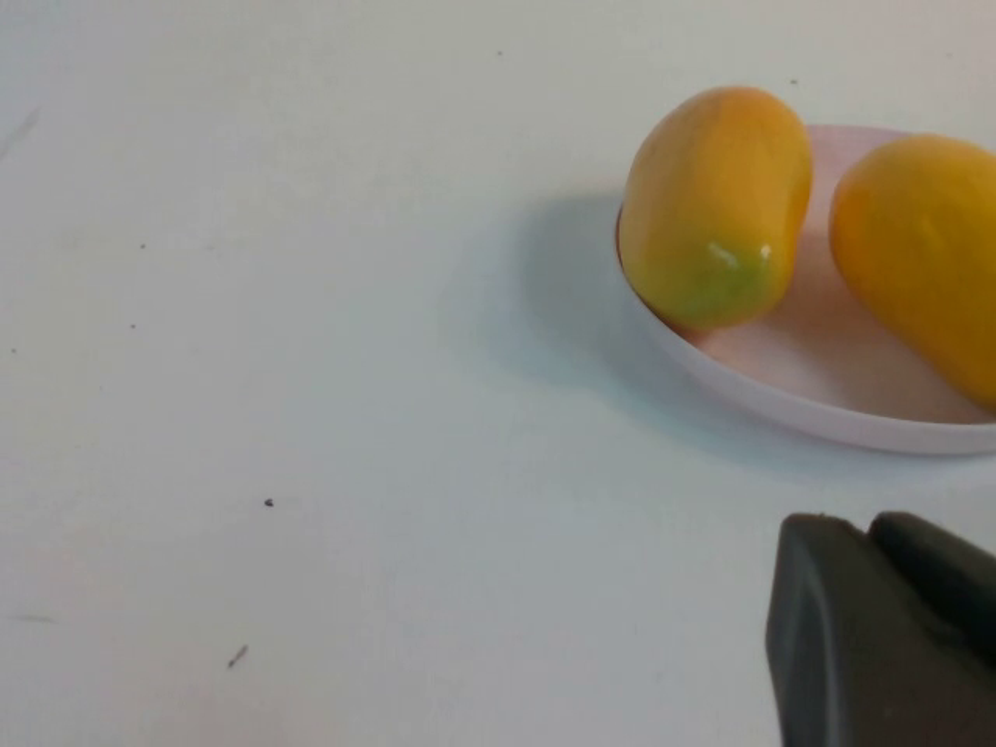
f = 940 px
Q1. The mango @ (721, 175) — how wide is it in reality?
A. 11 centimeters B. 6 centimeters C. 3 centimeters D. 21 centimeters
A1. B

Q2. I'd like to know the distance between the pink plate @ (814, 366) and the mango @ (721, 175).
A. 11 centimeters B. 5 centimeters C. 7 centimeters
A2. C

